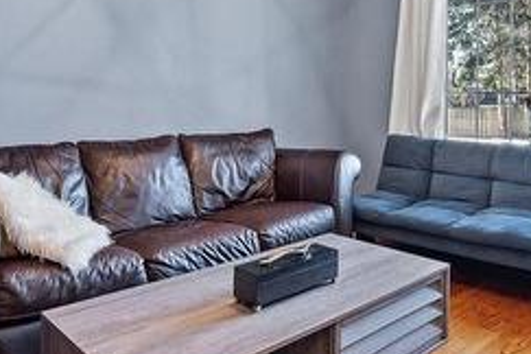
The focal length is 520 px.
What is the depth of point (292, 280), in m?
1.556
